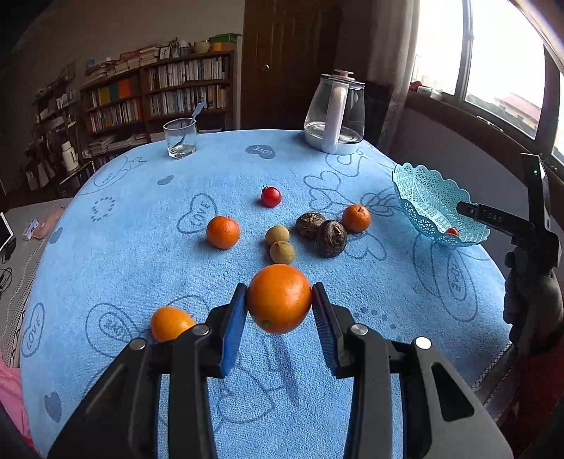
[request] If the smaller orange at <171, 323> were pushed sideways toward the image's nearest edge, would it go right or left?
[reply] Left.
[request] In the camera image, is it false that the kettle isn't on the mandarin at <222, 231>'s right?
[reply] Yes.
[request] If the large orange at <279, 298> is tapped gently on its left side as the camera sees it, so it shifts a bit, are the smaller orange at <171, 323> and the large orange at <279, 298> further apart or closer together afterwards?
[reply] Further apart.
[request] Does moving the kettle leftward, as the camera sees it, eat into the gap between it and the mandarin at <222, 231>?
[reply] Yes.
